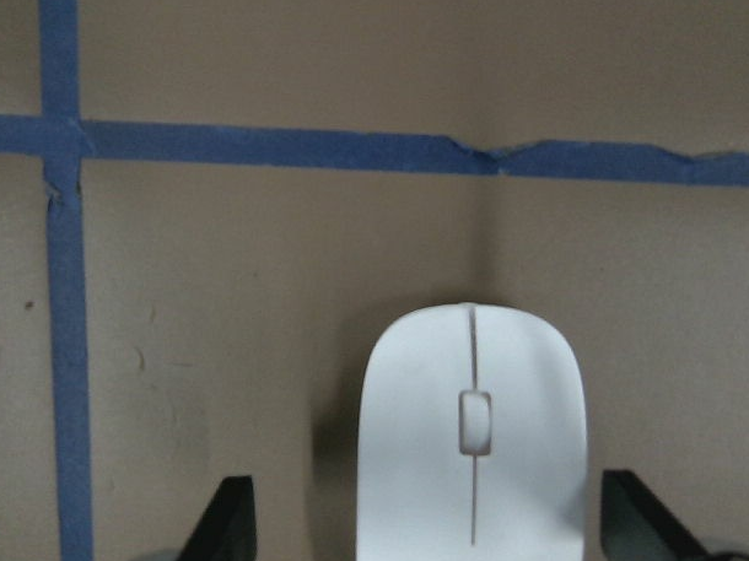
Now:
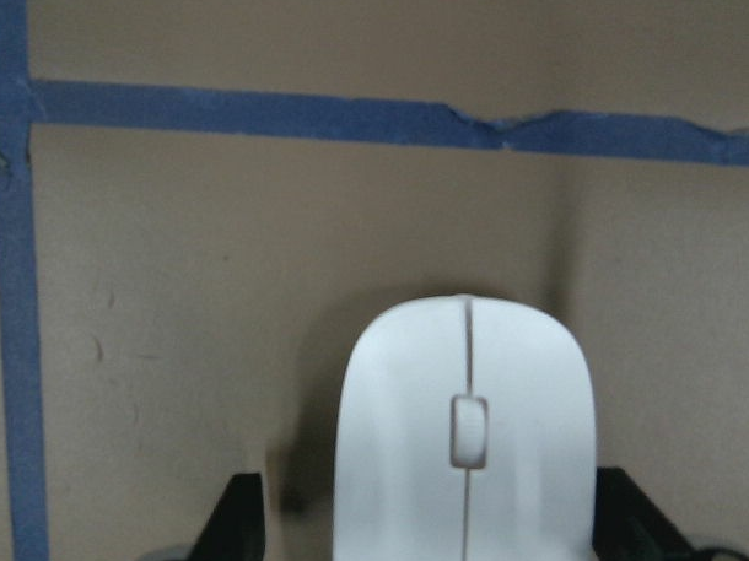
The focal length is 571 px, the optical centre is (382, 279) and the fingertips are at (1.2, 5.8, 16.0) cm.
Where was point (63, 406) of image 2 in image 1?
[108, 411]
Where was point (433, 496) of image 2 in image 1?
[445, 480]
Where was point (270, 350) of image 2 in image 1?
[296, 355]
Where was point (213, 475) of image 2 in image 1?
[244, 470]
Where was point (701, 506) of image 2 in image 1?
[684, 489]
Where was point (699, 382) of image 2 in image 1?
[677, 376]
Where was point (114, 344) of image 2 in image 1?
[155, 354]
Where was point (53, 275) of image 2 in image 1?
[100, 293]
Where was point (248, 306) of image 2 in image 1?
[276, 317]
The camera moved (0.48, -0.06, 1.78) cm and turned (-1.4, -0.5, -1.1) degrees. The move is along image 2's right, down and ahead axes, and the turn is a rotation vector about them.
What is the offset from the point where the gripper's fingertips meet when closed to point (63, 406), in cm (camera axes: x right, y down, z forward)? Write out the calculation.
Same point in image 1: (108, 411)
Lens distortion: small
Without the rotation = (108, 411) rotated by (1.4, 0.5, 1.1) degrees = (113, 391)
Shift in x = 113 - 63 = 50 px
Pixels from centre = 113 - 382 = -269 px
Depth = (focal length * move right - pixels from centre * move ahead) / shift = (571 * 0.48 - (-269) * 1.78) / 50 = (274.08 - (-478.82)) / 50 = 752.9 / 50 = 15.1 cm
Right of the camera = (x - centre x) * depth / focal length = (63 - 382) * 15.1 / 571 = -8.4 cm
Down from the camera = (y - centre y) * depth / focal length = (406 - 279) * 15.1 / 571 = 3.4 cm
Offset = (right, down, depth) - fingertips = (-8.4, 3.4, 15.1) - (1.2, 5.8, 16.0) = (-9.6, -2.4, -0.9) cm
Between the fingers? no
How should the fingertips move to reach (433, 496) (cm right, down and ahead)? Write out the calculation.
Same point in image 1: (445, 480)
Lens distortion: small
Without the rotation = (445, 480) rotated by (1.4, 0.5, 1.1) degrees = (446, 466)
Shift in y = 466 - 496 = -30 px
Pixels from centre = 466 - 279 = 187 px
Depth = (focal length * move down - pixels from centre * move ahead) / shift = (571 * (-0.06) - 187 * 1.78) / (-30) = (-34.26 - 332.86) / (-30) = -367.12 / (-30) = 12.2 cm
Right of the camera = (x - centre x) * depth / focal length = (433 - 382) * 12.2 / 571 = 1.1 cm
Down from the camera = (y - centre y) * depth / focal length = (496 - 279) * 12.2 / 571 = 4.6 cm
Offset = (right, down, depth) - fingertips = (1.1, 4.6, 12.2) - (1.2, 5.8, 16.0) = (-0.1, -1.2, -3.8) cm
Between the fingers? maybe
